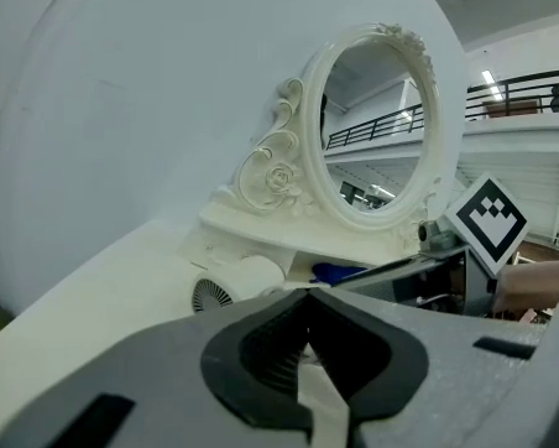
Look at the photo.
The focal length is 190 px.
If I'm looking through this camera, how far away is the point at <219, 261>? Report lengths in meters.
That's 0.303 meters.
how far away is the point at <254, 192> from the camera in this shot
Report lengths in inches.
It's roughly 15.8 inches from the lens.
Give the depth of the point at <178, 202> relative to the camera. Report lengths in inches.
Maybe 15.6 inches.
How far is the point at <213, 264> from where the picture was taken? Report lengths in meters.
About 0.302 meters.
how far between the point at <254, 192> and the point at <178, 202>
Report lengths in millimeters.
172 millimeters or so.
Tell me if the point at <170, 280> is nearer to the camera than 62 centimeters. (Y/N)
Y
